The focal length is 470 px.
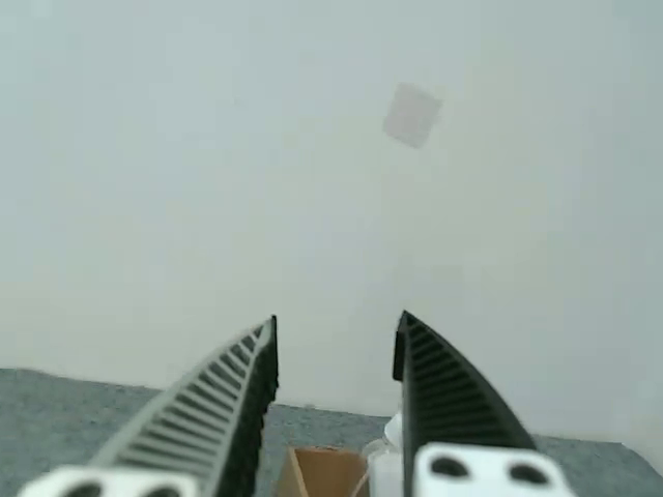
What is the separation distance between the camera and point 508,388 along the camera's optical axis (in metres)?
0.659

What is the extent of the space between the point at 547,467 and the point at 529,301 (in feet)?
1.985

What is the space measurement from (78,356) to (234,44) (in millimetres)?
350

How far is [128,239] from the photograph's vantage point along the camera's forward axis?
466 mm

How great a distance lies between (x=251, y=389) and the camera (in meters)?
0.098

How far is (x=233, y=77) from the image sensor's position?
456 millimetres

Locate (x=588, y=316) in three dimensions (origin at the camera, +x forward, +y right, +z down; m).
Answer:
(0.666, 0.367, 0.093)

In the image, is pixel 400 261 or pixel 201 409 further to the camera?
pixel 400 261

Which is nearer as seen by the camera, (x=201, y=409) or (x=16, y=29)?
(x=201, y=409)

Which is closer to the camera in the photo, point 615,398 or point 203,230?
point 203,230

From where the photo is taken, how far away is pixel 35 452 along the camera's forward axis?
14.59 inches

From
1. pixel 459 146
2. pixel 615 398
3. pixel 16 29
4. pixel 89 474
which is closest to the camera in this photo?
pixel 89 474

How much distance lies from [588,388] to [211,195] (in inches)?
24.32

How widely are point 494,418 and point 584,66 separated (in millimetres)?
598

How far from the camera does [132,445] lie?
79 mm

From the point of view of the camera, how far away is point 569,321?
0.658m

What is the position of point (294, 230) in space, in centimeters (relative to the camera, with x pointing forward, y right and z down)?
(51.1, -3.9, -2.2)

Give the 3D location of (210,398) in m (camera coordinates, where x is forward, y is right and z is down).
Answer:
(0.092, -0.023, 0.029)

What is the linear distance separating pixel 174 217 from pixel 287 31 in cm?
21.6

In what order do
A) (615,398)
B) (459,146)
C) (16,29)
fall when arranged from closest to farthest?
(16,29)
(459,146)
(615,398)

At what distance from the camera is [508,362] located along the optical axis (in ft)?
2.123

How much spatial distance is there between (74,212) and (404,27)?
0.379 meters

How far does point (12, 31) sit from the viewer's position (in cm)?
40.1
